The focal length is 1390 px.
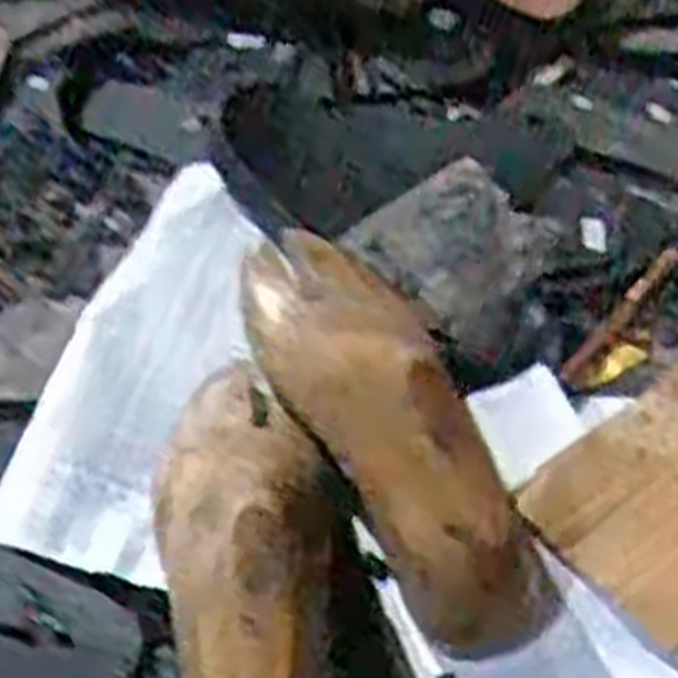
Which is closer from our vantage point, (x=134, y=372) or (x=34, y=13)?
(x=134, y=372)

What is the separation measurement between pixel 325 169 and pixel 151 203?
177 mm

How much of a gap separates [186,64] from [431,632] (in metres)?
0.46

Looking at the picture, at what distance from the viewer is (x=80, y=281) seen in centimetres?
74.7

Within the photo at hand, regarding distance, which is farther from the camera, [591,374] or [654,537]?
[591,374]

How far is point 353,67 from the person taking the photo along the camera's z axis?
896 millimetres

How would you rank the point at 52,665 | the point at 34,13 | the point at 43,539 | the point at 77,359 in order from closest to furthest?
1. the point at 52,665
2. the point at 43,539
3. the point at 77,359
4. the point at 34,13

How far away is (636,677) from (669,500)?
96 millimetres

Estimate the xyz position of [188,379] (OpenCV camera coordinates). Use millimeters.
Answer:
(-72, 20, 677)

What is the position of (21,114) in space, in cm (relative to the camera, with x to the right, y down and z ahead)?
(-18.8, -13.3, 83.7)

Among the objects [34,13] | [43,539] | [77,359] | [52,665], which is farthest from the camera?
[34,13]

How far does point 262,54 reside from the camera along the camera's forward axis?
91.2 cm

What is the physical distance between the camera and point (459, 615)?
1.937 ft

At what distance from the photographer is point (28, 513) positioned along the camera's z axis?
0.62m

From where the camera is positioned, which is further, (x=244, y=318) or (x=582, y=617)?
(x=244, y=318)

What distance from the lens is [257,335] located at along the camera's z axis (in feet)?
2.22

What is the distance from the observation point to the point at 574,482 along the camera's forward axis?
2.137ft

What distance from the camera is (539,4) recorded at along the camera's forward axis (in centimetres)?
95.2

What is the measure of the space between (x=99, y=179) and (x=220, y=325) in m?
0.16

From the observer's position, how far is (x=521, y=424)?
2.169 feet

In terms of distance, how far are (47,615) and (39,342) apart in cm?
17.2

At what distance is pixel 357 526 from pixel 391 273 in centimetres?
13.4

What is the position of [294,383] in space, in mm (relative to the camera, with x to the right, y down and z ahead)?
(-20, 21, 644)
